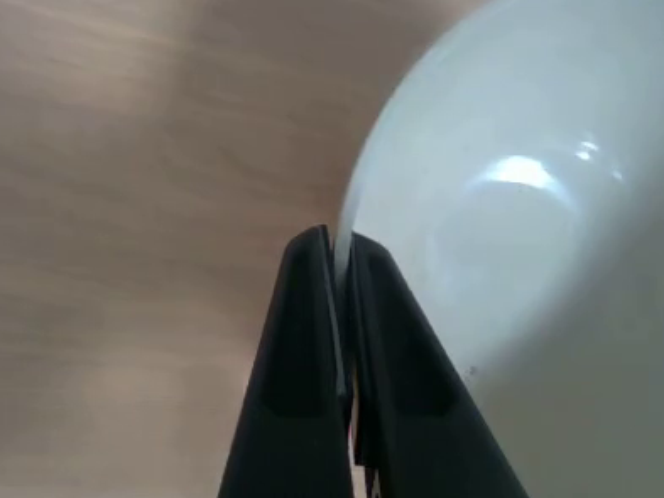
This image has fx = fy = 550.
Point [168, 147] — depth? 16.3 cm
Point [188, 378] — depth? 14.5 cm
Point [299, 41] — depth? 19.2 cm
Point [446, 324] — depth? 16.9 cm
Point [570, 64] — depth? 14.7 cm
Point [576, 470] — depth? 15.6 cm
